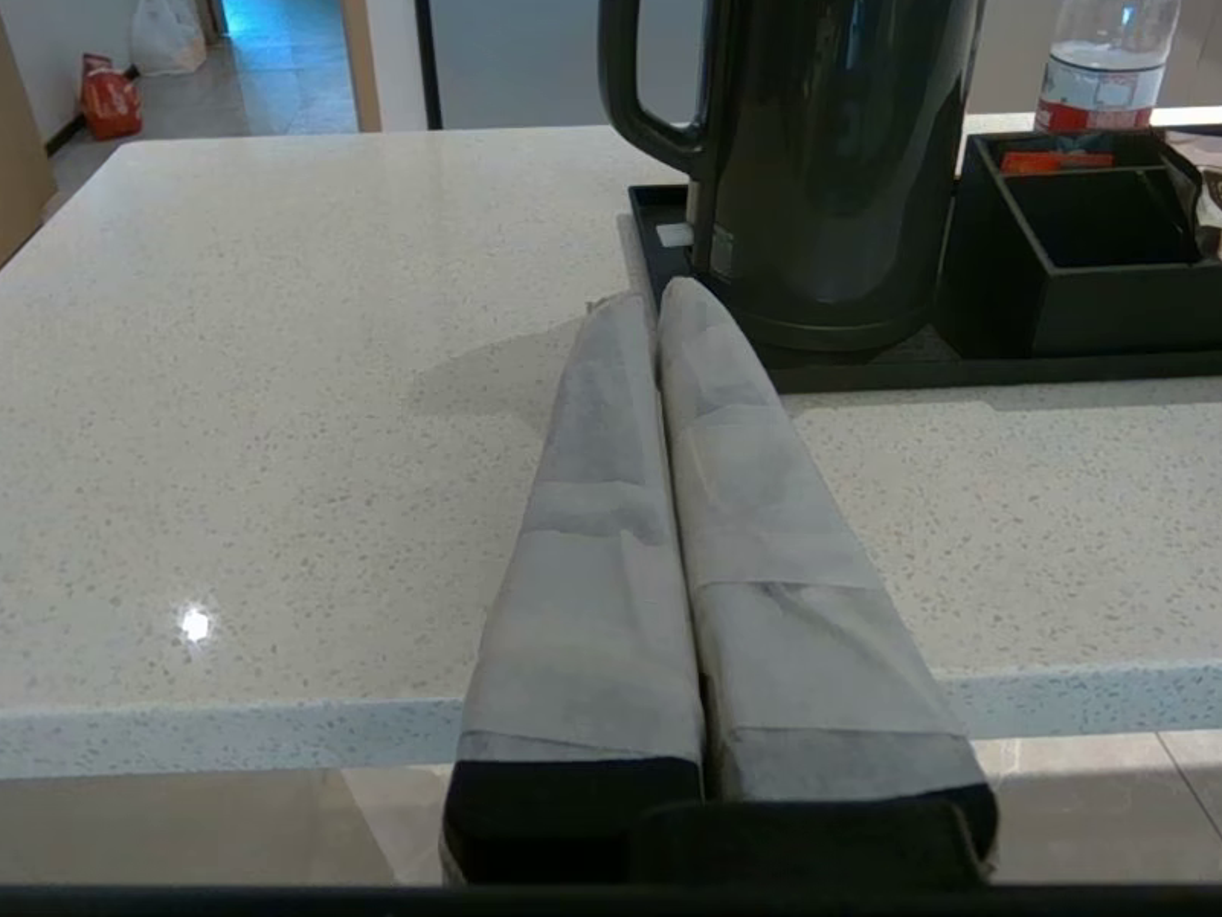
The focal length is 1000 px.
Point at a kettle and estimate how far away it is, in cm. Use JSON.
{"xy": [813, 151], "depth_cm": 50.3}
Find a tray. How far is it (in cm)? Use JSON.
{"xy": [929, 362], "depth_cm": 52.4}
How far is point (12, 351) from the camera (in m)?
0.577
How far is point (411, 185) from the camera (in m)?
0.783
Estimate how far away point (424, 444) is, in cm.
49.7
